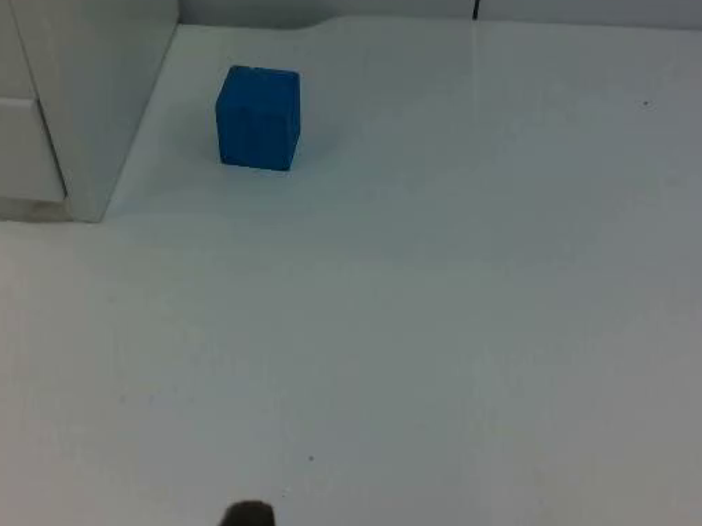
For a two-finger grasp, how wide is the block (metres)? Round it. Answer in a sentence.
Answer:
I'd put it at 0.06 m.
